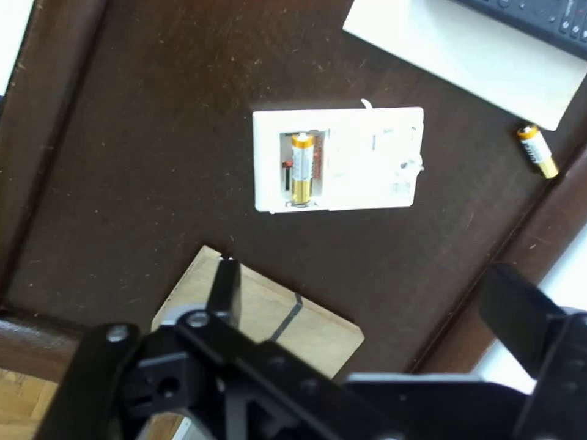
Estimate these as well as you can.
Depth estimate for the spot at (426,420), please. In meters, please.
About 0.085 meters from the camera.

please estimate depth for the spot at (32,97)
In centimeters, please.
I'd estimate 27.2 centimeters.

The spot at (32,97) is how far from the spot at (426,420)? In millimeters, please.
Looks like 288 millimeters.

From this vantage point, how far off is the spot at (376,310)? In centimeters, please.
41.7 centimeters or so.

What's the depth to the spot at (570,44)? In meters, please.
Depth: 0.321 meters.

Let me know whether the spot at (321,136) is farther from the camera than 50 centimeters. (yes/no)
No.

